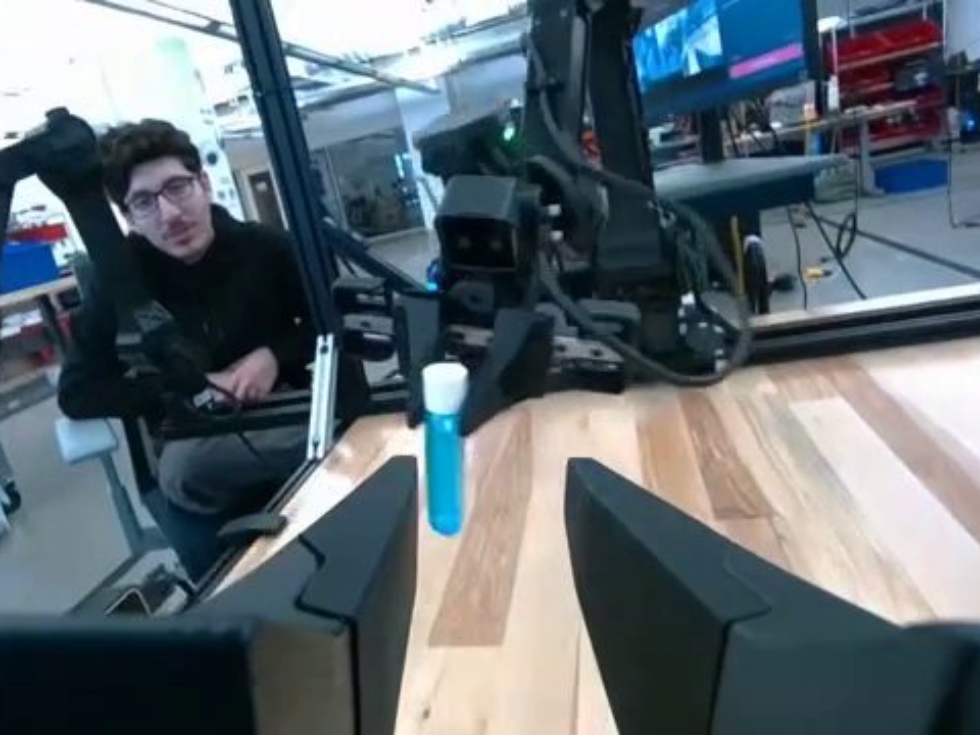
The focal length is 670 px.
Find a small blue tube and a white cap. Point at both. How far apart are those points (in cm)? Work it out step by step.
Small blue tube: pixel (444, 446), depth ≈ 34.4 cm
White cap: pixel (444, 376), depth ≈ 33.3 cm
Offset across the image ≈ 3.6 cm
Depth offset = 34.4 - 33.3 = 1.1 cm
Total distance = √(offset across the image² + depth offset²) = √(3.6² + 1.1²) = 3.8 cm
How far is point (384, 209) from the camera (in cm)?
504.6
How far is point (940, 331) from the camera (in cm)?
64.3
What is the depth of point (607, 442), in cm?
59.5
